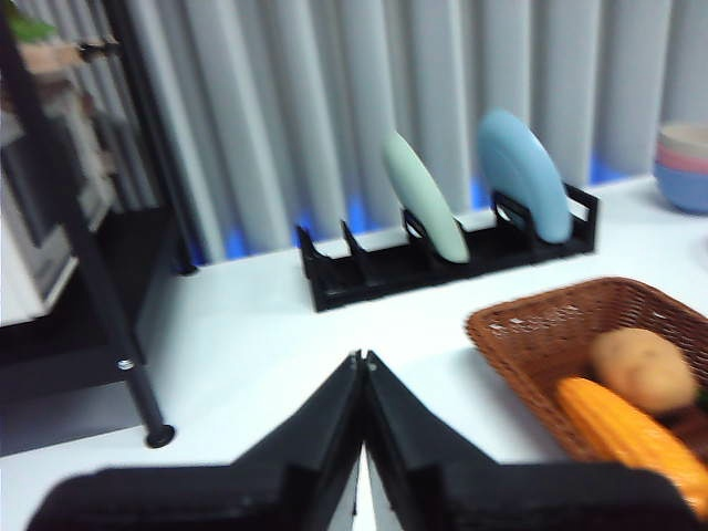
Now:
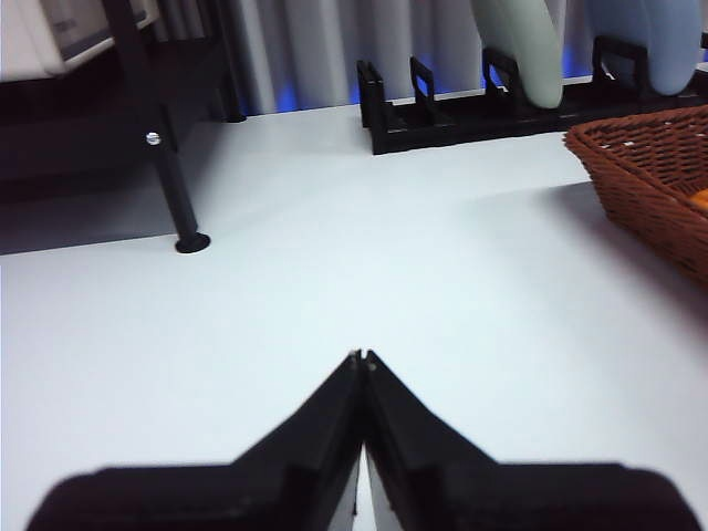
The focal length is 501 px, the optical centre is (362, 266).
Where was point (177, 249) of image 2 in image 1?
[148, 444]
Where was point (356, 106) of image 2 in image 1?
[298, 254]
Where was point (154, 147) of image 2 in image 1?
[126, 371]
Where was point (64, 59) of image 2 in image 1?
[43, 300]
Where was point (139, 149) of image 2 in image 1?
[113, 372]
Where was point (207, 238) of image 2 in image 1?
[172, 429]
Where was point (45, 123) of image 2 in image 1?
[31, 363]
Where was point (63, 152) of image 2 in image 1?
[46, 383]
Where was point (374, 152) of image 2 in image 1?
[316, 308]
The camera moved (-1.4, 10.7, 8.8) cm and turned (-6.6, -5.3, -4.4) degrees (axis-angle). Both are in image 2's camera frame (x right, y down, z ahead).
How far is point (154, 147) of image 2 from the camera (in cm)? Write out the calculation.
Same point in image 1: (126, 371)
Lens distortion: small
With the camera's turn undone = (126, 371) rotated by (6.6, 5.3, 4.4) degrees = (179, 294)
Shift in y = 294 - 147 = 147 px
Pixels from centre = 294 - 266 = 28 px
Depth = (focal length * move down - pixels from centre * move ahead) / shift = (501 * 10.7 - 28 * 8.8) / 147 = (5360.7 - 246.4) / 147 = 5114.3 / 147 = 34.8 cm
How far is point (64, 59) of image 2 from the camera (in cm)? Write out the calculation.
Same point in image 1: (43, 300)
Lens distortion: small
With the camera's turn undone = (43, 300) rotated by (6.6, 5.3, 4.4) degrees = (105, 220)
Shift in y = 220 - 59 = 161 px
Pixels from centre = 220 - 266 = -46 px
Depth = (focal length * move down - pixels from centre * move ahead) / shift = (501 * 10.7 - (-46) * 8.8) / 161 = (5360.7 - (-404.8)) / 161 = 5765.5 / 161 = 35.8 cm
